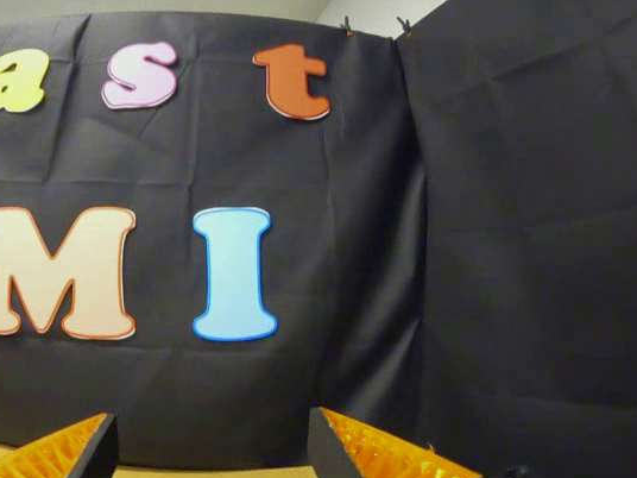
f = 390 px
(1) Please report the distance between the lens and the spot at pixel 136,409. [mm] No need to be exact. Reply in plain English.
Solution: Roughly 603 mm from the viewpoint.
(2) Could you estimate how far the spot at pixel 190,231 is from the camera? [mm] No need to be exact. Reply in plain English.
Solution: About 730 mm.
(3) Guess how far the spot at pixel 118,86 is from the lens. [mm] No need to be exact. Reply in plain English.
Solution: The spot at pixel 118,86 sits about 769 mm away.
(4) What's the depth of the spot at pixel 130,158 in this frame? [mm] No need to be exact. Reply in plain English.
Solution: That's 729 mm.
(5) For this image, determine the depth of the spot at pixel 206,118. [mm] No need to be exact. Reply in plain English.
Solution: Maybe 814 mm.
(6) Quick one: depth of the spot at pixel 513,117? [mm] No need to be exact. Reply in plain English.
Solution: Looks like 713 mm.
